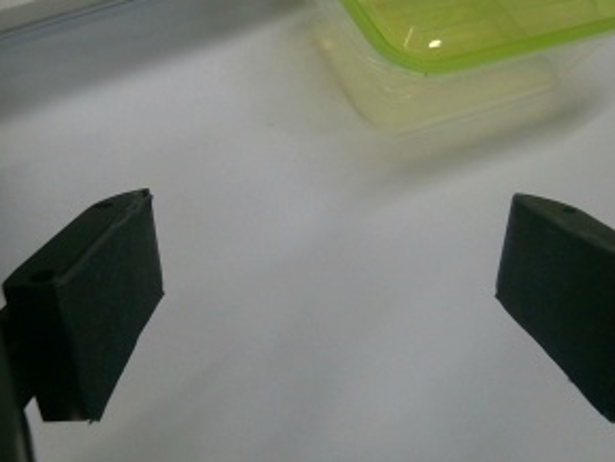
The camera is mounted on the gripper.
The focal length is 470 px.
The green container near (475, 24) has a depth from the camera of 10.2 in.
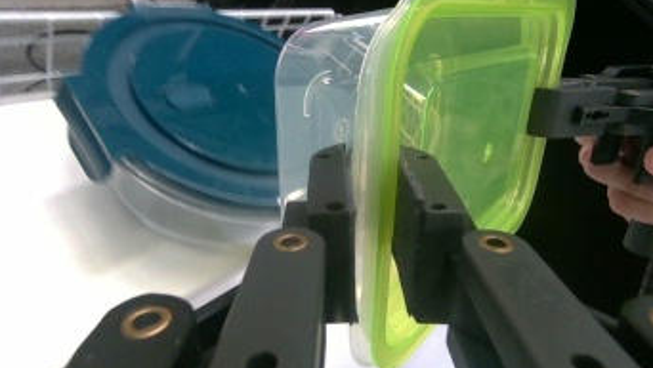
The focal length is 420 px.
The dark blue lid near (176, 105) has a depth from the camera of 7.8 in.
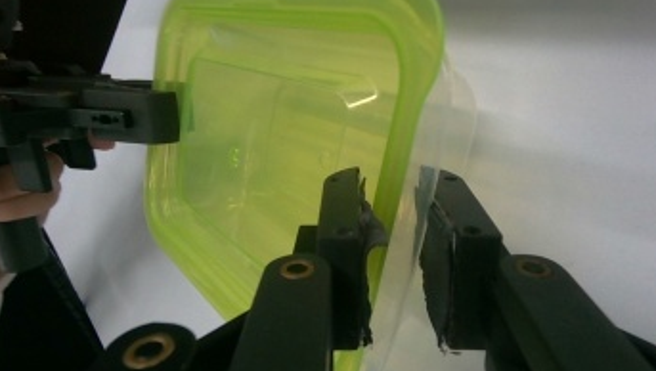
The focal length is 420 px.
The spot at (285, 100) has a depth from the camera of 6.8 in.
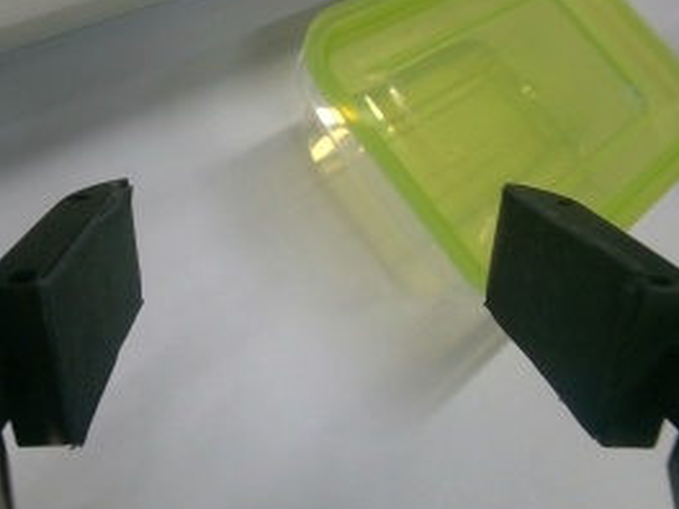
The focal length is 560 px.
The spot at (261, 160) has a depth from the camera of 8.0 in.
